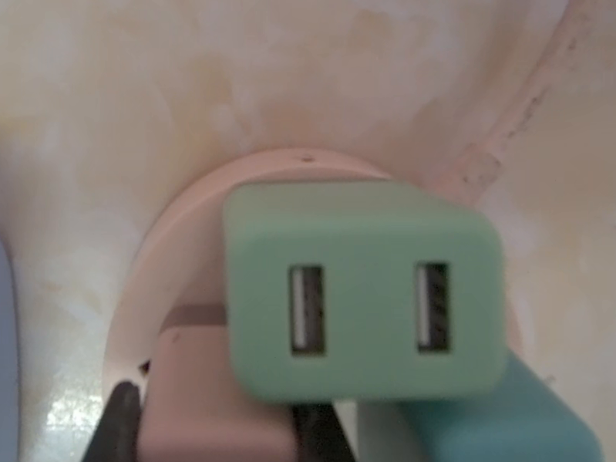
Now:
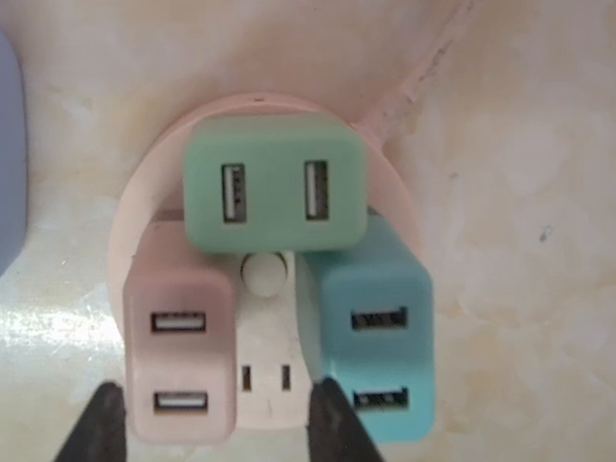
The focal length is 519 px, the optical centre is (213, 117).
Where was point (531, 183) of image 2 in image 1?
out of view
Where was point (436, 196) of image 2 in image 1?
hidden
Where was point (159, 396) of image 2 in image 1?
out of view
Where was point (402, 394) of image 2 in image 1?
out of view
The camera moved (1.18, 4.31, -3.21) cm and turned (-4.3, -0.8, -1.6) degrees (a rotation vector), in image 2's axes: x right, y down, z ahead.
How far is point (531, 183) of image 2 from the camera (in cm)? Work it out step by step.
Match in image 1: out of view, so can't triangulate
Depth by eye: about 18.6 cm
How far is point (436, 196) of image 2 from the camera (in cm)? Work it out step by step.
Match in image 1: hidden, so can't triangulate
Depth by eye: about 18.8 cm
